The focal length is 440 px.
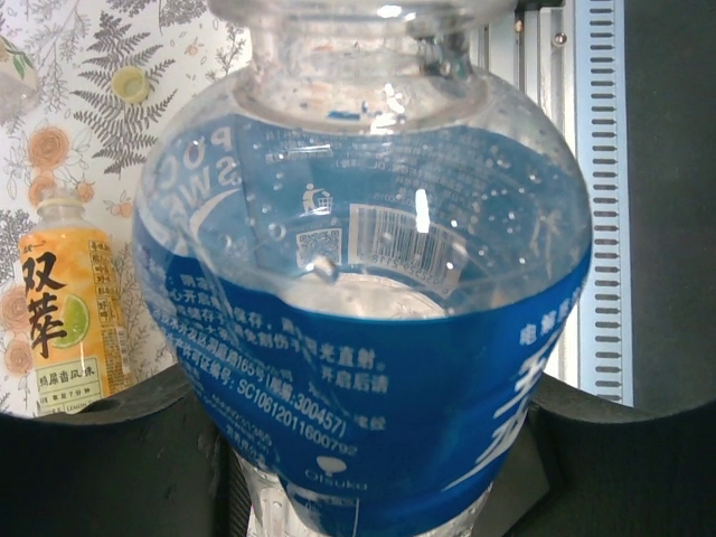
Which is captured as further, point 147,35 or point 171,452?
point 147,35

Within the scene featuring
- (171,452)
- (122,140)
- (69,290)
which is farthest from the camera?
(122,140)

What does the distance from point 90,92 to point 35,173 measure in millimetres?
90

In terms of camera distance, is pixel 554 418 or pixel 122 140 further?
pixel 122 140

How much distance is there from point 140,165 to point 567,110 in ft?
1.218

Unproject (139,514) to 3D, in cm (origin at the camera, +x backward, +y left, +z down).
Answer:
(-6.2, 3.1, 3.5)

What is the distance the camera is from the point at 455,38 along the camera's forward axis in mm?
368

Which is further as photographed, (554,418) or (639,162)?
(639,162)

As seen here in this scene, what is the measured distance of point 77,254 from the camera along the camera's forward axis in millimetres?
328

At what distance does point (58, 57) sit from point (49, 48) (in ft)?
0.044

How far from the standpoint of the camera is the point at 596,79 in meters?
0.362

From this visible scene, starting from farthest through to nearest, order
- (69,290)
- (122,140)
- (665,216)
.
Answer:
(122,140), (665,216), (69,290)

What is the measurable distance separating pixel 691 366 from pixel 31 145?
590 mm

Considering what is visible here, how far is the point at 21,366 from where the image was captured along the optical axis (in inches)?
14.84

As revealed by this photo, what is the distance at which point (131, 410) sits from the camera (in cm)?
7.0

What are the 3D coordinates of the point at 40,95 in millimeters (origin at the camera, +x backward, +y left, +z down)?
(-404, 291, -162)

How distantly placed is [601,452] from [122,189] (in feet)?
1.366

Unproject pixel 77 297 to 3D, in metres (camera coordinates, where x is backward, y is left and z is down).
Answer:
(-0.321, 0.204, 0.020)

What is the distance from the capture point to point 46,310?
314 millimetres

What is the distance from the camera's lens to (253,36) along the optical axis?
15.11 inches

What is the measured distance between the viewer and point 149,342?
37.0 cm

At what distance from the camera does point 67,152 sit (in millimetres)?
395

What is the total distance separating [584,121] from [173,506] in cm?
39.7
